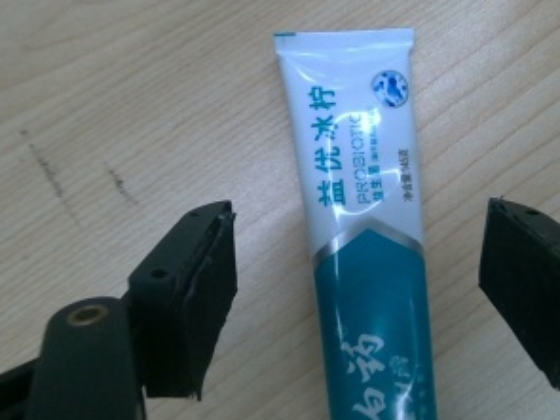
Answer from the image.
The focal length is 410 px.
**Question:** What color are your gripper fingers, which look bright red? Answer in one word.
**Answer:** Black

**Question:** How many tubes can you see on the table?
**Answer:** There is one tube on the table.

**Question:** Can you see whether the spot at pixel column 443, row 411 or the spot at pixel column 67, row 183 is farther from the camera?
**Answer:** spot at pixel column 67, row 183

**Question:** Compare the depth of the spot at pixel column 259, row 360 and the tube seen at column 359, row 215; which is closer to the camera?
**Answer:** tube seen at column 359, row 215

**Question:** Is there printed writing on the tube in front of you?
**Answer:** Yes, the tube has printed writing on it.

